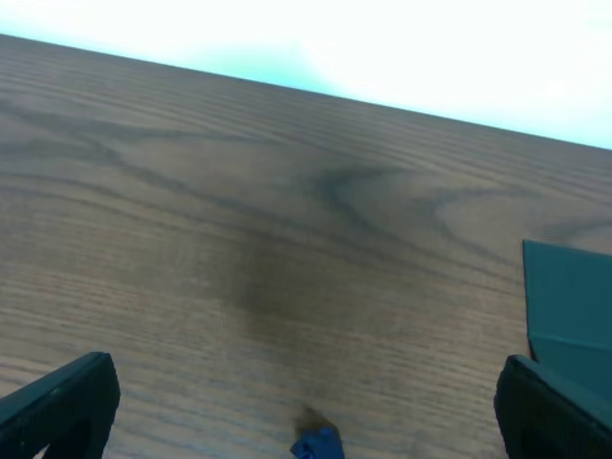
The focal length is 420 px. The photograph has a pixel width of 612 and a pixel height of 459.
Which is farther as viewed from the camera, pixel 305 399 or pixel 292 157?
pixel 292 157

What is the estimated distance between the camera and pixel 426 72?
364 mm

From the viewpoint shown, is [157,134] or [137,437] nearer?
[137,437]

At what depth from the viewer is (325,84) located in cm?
38.8

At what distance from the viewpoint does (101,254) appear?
0.302 metres

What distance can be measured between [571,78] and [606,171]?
92 millimetres

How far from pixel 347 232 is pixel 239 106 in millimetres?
152

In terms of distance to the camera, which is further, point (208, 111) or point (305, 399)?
point (208, 111)

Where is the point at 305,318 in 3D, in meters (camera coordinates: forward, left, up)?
(0.294, 0.001, -0.063)

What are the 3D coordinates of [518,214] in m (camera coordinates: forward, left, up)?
(0.344, -0.177, 0.012)

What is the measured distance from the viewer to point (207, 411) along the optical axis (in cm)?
26.4

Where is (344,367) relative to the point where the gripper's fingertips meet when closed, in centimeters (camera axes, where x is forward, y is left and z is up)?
(18.7, -2.8, -6.0)

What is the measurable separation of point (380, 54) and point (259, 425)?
1.005 feet

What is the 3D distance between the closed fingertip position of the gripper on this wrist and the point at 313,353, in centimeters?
19.6

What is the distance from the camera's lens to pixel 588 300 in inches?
12.41

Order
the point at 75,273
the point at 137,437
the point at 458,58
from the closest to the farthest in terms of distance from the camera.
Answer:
the point at 137,437 → the point at 75,273 → the point at 458,58

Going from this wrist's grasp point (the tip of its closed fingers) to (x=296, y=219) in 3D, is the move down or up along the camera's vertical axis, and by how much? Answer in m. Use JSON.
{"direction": "up", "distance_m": 0.041}

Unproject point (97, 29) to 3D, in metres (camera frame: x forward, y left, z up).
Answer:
(0.372, 0.189, 0.181)

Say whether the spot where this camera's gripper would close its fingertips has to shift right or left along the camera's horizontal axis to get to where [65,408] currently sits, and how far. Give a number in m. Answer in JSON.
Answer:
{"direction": "left", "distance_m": 0.044}

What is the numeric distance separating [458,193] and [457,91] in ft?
0.325

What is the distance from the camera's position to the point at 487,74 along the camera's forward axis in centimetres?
35.6

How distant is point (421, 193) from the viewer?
34.6 centimetres

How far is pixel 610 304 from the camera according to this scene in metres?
0.315

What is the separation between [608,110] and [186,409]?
42.4 cm

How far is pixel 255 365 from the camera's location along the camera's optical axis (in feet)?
0.912

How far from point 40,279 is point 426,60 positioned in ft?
1.146

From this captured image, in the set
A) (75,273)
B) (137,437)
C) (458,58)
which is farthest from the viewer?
(458,58)
